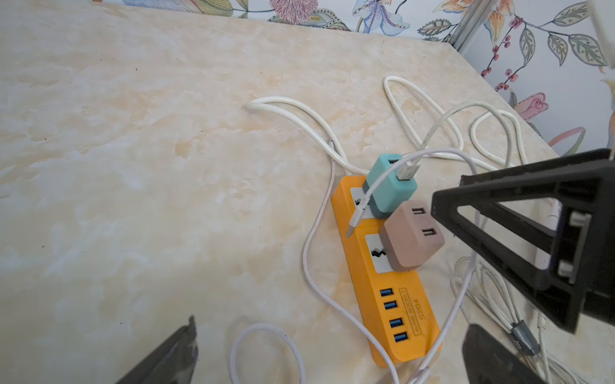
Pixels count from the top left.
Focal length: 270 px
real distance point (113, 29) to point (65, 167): 209mm.
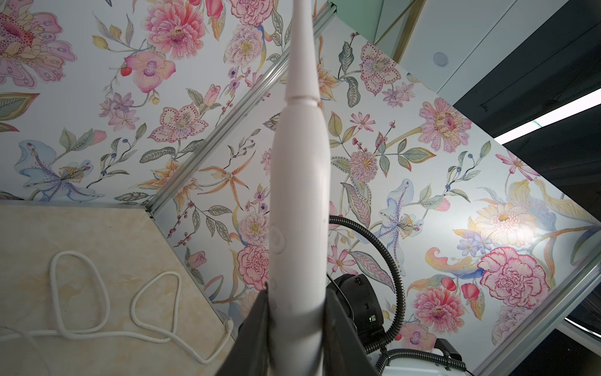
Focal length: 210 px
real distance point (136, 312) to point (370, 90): 860mm.
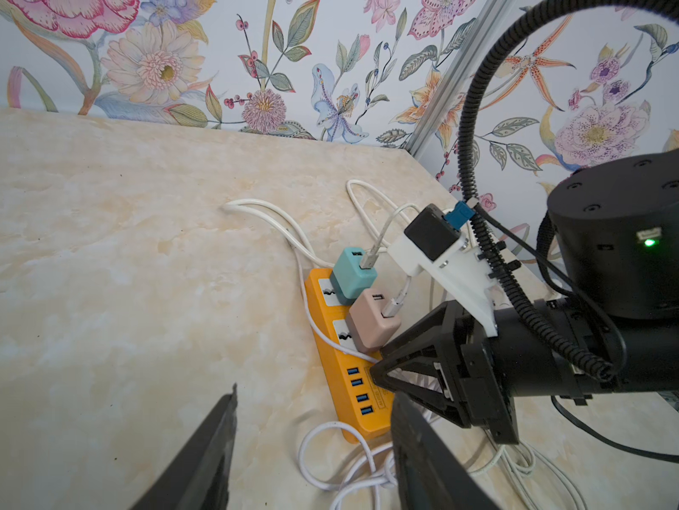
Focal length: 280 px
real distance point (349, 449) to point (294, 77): 568mm.
